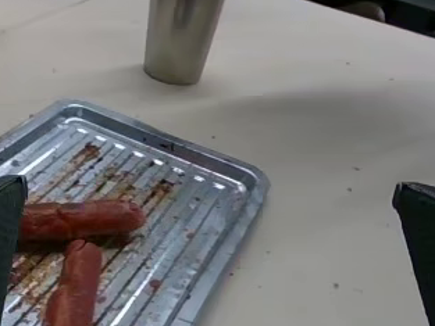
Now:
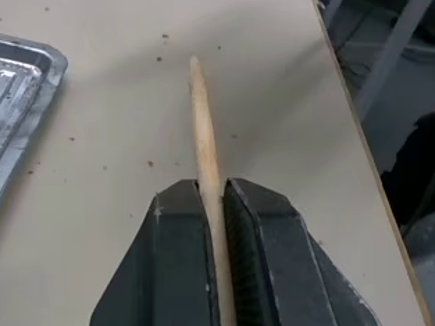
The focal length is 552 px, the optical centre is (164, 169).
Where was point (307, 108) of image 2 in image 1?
out of view
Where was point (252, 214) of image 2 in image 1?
on the gripper
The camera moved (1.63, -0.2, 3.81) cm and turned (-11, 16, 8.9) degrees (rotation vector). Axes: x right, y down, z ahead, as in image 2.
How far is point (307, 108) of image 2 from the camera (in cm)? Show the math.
In image 1: out of view, so can't triangulate
Estimated depth ≈ 30.6 cm
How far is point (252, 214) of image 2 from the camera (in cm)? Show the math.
In image 1: it moves with the camera, so can't triangulate
Estimated depth ≈ 7.8 cm
